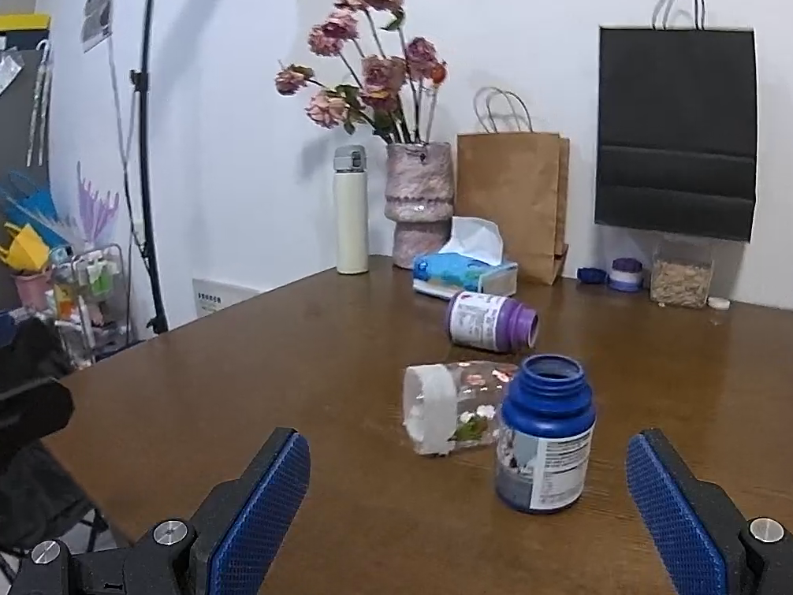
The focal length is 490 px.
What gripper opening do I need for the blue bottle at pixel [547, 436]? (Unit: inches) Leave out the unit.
2.3
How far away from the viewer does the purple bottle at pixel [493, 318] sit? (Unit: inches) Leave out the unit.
21.1
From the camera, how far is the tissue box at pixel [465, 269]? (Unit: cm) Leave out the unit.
72.0
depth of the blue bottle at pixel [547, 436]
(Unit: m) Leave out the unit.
0.283
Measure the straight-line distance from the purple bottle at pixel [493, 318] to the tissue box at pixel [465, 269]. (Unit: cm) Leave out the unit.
19.9
